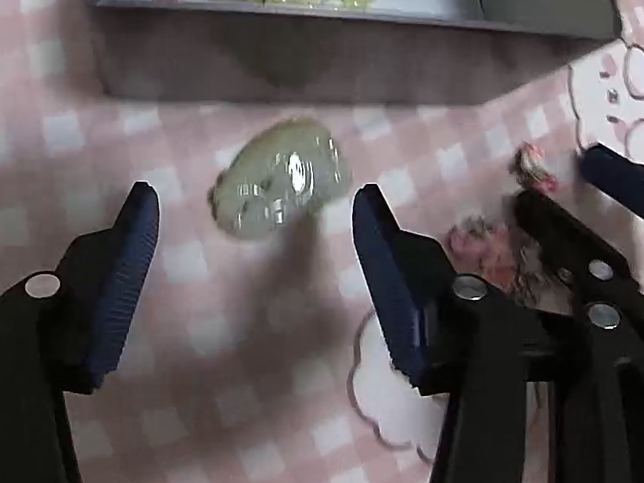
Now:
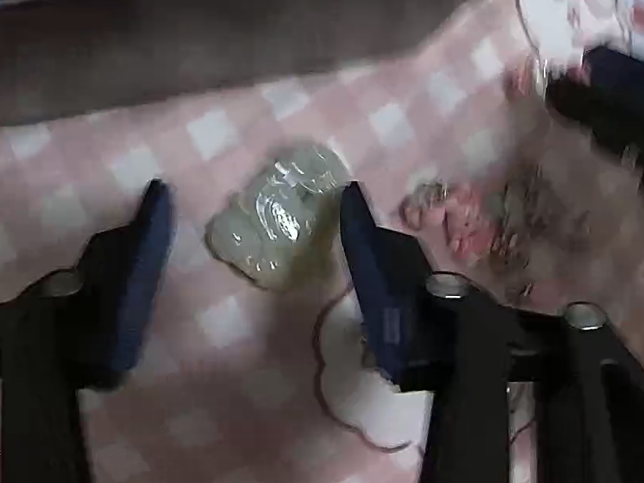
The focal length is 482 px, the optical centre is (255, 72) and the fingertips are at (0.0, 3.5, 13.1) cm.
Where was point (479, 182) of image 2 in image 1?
[512, 226]
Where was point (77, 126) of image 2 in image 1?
[187, 113]
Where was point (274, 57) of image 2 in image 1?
[371, 88]
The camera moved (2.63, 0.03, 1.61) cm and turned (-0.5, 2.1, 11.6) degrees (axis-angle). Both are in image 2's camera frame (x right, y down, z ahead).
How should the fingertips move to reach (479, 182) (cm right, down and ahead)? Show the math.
Match in image 1: (512, 226)
Lens distortion: too large to triangulate
Depth ≈ 13.7 cm
Right of the camera ≈ 7.0 cm
Down from the camera ≈ 3.5 cm
Offset = (right, down, depth) − fingertips = (7.0, 3.5, 13.7) − (0.0, 3.5, 13.1) = (7.0, 0.0, 0.6) cm
Between the fingers? no
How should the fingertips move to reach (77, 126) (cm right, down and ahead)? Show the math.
Match in image 1: (187, 113)
Lens distortion: too large to triangulate
Depth ≈ 12.5 cm
Right of the camera ≈ -4.9 cm
Down from the camera ≈ 1.5 cm
Offset = (right, down, depth) − fingertips = (-4.9, 1.5, 12.5) − (0.0, 3.5, 13.1) = (-4.9, -2.0, -0.6) cm
Between the fingers? no
